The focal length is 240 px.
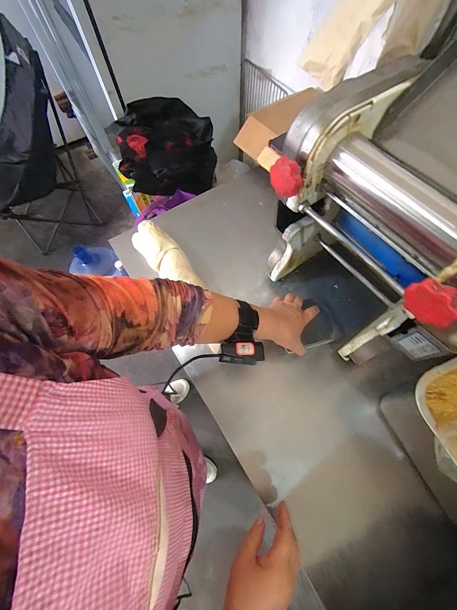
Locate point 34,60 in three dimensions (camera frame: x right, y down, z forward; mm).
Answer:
(-737, -927, 931)

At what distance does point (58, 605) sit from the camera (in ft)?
0.497

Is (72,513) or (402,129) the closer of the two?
(72,513)

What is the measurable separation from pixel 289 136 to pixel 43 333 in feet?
1.106

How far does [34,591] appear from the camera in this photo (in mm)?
144

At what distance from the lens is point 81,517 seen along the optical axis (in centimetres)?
17.2

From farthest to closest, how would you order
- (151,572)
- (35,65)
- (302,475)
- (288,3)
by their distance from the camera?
(35,65)
(288,3)
(302,475)
(151,572)

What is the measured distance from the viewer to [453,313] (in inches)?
8.27

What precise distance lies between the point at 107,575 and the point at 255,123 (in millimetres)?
896

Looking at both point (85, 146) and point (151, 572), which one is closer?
point (151, 572)

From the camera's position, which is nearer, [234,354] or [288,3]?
[234,354]

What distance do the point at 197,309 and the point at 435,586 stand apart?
0.534 meters

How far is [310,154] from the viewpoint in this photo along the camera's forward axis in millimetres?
287

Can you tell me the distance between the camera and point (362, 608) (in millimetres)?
379

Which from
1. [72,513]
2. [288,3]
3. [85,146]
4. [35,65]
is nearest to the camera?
[72,513]

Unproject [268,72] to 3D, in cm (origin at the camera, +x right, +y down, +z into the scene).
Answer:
(15.9, -90.9, 96.0)

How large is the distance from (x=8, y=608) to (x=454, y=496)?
56.0 centimetres

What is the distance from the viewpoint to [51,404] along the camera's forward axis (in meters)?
0.180

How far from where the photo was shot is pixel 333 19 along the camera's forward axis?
1.053 ft

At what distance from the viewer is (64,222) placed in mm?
1590

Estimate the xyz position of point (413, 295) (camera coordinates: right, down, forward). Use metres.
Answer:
(0.174, -0.009, 0.231)

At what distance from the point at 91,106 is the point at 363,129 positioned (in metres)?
1.815

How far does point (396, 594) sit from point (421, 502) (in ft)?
0.467
